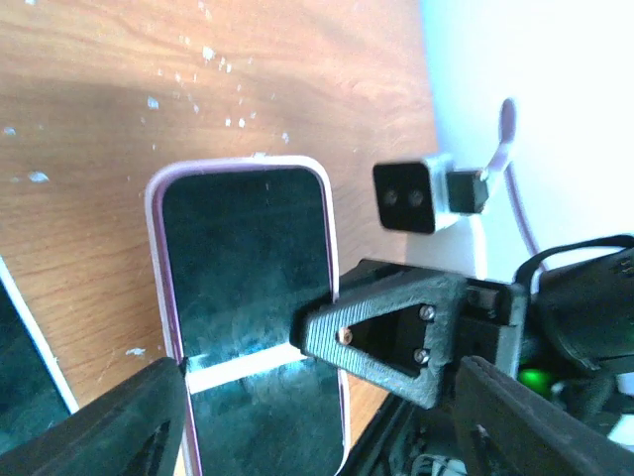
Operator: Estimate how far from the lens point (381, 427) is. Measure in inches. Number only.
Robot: 15.1
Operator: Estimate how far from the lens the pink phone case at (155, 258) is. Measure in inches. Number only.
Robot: 5.1
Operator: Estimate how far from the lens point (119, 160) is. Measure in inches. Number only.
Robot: 7.0
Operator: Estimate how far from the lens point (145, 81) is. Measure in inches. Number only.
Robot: 7.5
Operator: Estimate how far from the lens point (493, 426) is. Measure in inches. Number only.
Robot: 2.9
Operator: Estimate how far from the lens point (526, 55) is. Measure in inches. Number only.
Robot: 22.9
